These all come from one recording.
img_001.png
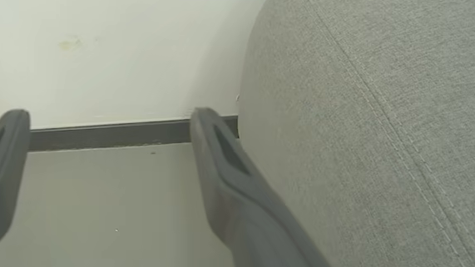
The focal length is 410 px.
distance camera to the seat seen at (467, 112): 0.248 m
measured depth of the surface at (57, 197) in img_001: 0.599 m
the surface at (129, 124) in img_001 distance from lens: 0.647 m
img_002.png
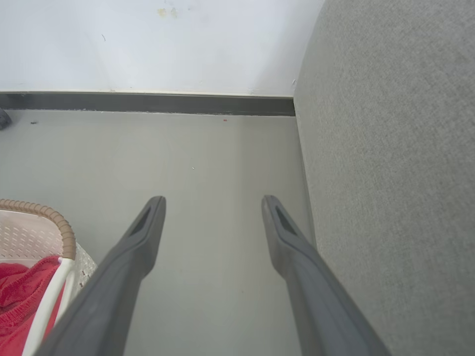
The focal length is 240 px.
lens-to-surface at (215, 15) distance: 0.415 m
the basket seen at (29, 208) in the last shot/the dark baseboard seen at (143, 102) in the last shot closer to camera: the basket
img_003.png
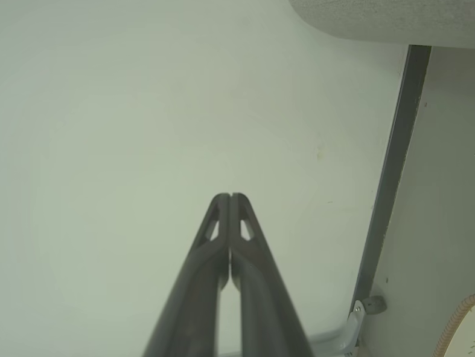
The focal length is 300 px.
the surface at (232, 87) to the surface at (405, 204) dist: 0.490 m
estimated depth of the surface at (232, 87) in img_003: 0.549 m
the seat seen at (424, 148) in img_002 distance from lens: 0.140 m
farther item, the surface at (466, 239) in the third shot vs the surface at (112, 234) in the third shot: the surface at (112, 234) in the third shot
